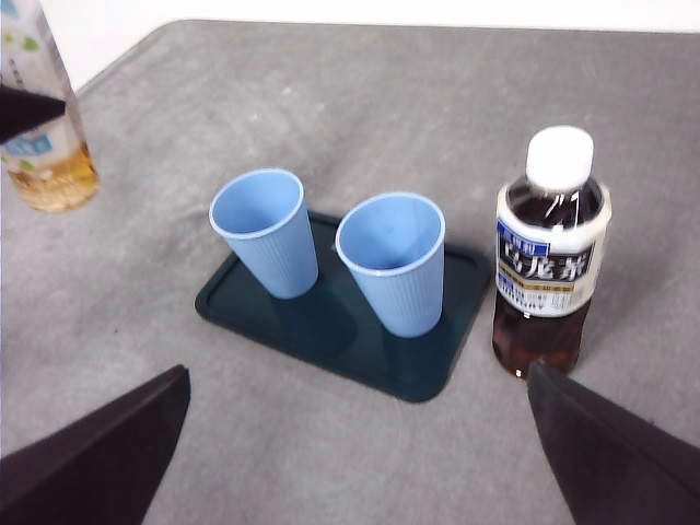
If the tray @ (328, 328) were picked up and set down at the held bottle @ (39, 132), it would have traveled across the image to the left.
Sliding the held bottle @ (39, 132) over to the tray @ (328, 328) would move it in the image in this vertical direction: down.
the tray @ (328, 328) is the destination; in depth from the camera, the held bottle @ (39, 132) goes farther
